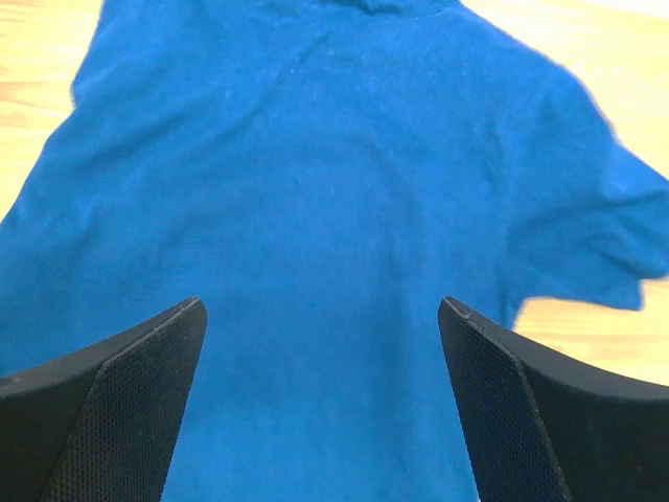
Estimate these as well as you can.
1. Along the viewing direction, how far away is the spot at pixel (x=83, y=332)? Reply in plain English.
Its depth is about 10.2 inches.
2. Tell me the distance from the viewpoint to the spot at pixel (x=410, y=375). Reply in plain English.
Its depth is about 12.0 inches.
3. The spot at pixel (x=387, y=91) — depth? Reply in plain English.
It's 12.4 inches away.
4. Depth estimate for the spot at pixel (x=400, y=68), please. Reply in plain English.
12.5 inches, roughly.
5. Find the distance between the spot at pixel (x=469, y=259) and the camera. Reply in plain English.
Looks like 12.5 inches.
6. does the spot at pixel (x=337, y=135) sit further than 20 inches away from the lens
No.
